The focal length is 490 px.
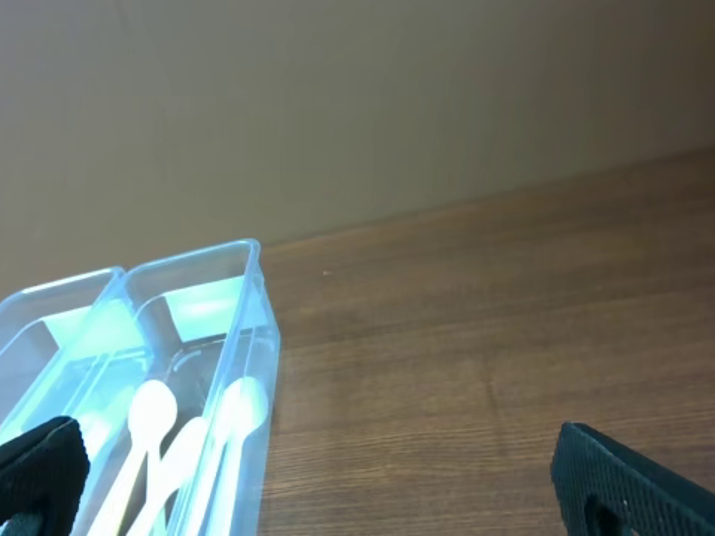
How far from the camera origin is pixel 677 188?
530 mm

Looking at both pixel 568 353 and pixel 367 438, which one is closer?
pixel 367 438

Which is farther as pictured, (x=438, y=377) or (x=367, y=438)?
(x=438, y=377)

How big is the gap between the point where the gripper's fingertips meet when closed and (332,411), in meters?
0.274

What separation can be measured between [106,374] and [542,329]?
37.3cm

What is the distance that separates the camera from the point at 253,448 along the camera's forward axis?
328 millimetres

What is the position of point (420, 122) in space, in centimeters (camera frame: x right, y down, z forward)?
(7.3, -17.1, 57.4)

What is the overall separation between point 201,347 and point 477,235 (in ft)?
1.030

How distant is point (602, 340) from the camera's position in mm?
363

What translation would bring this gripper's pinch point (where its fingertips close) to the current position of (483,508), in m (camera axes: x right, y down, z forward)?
(0.077, 0.098, 0.177)

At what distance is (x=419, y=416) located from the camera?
33.9cm

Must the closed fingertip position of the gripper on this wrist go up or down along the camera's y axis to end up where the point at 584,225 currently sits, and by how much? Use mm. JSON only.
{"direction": "up", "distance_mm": 78}

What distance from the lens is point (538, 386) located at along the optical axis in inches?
13.37

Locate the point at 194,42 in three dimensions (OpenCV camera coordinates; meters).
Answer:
(-0.181, -0.251, 0.521)

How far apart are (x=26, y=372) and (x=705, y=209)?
67.1 cm

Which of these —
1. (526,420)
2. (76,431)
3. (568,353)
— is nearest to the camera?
(76,431)

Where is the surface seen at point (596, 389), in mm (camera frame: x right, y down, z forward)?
(155, 79, 327)

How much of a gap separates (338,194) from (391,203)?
6.8 centimetres

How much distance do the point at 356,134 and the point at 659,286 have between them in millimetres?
346

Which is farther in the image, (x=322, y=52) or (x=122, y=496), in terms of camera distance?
(x=322, y=52)

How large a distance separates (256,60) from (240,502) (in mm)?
450

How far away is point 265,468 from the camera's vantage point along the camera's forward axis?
32.7 cm

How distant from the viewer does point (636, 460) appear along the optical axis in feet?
0.258

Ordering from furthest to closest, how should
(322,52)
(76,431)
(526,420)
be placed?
(322,52)
(526,420)
(76,431)

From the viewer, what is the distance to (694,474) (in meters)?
0.266

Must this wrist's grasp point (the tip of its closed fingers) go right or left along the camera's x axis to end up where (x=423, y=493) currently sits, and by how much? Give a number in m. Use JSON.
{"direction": "right", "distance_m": 0.046}

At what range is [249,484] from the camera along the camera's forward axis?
30.4 centimetres
